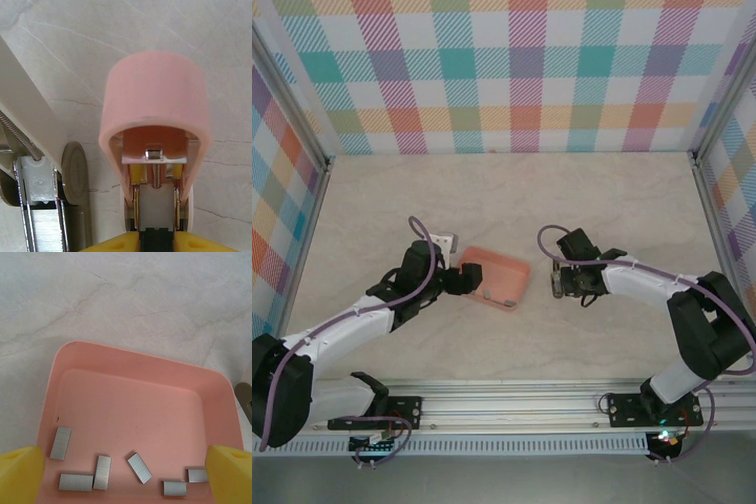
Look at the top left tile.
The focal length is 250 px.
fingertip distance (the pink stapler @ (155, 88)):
7 centimetres.
